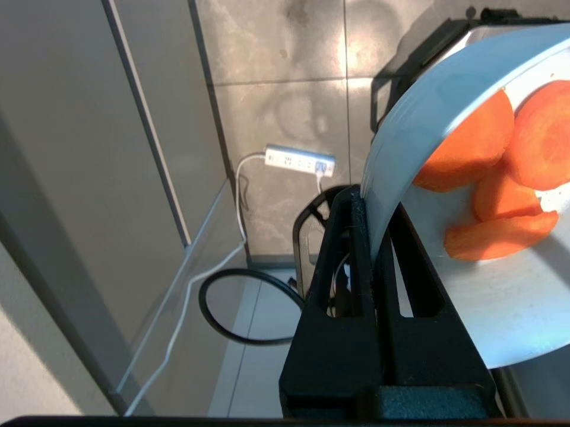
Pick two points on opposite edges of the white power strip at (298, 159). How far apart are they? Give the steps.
True size ≈ 20.6 cm
Edge pixels: (265, 153), (333, 167)
Size in the image = √((333 - 265)² + (167 - 153)²) = 69 px
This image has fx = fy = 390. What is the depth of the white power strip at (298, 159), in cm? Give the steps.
Depth = focal length × true size / size in the image = 390 × 20.6 / 69 = 116.4 cm
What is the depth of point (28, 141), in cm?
41.6
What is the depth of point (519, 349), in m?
0.20
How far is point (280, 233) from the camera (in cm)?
134.1
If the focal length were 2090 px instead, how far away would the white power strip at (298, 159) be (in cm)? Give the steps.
Depth = focal length × true size / size in the image = 2090 × 20.6 / 69 = 624.0 cm
